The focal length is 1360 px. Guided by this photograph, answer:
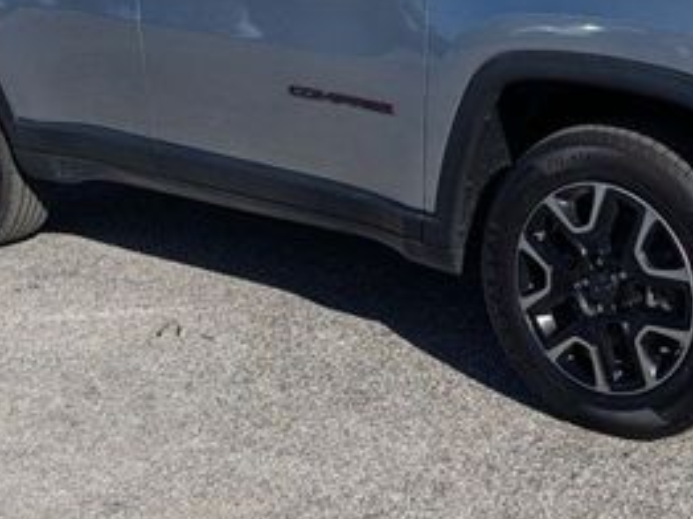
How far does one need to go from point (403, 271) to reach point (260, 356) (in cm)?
84

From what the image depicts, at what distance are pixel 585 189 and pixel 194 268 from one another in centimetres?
203

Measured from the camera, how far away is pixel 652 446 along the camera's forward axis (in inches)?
133

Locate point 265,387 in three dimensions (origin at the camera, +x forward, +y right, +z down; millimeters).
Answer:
(3903, -217, 351)

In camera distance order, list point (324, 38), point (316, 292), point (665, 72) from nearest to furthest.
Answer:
1. point (665, 72)
2. point (324, 38)
3. point (316, 292)

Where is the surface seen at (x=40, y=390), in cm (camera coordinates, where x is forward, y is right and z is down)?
(401, -84, 36)

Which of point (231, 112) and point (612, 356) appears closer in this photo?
point (612, 356)

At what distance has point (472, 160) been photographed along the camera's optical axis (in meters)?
3.51

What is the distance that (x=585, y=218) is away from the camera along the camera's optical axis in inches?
131

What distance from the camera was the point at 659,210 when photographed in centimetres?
315

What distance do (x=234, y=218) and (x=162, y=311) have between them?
1055 millimetres

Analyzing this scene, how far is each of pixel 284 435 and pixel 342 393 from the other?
0.92ft

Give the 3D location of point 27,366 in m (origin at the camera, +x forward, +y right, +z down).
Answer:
(4.18, -0.92, 0.30)

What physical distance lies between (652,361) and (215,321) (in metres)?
1.60

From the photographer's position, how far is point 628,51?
308 centimetres

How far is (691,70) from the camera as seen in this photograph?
2974mm

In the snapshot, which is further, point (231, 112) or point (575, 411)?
point (231, 112)

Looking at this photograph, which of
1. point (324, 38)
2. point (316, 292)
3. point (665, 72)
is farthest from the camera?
point (316, 292)

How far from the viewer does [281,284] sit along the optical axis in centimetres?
473

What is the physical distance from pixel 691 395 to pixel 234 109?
1626mm

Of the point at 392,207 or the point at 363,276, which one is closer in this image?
the point at 392,207

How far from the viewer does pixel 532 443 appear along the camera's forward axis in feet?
11.4

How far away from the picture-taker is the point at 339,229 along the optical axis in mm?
3935
